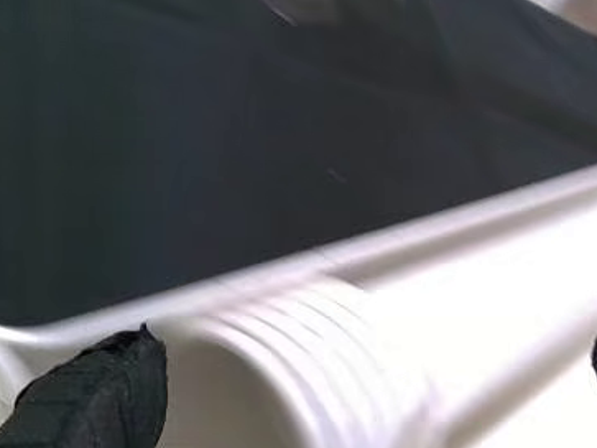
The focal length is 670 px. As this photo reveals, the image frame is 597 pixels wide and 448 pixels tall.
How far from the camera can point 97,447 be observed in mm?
77

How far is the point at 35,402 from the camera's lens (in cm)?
7.9

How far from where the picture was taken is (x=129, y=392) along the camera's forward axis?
0.291ft

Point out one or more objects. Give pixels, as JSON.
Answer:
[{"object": "loose table leg", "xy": [310, 440]}]

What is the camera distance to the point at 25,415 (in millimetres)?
77
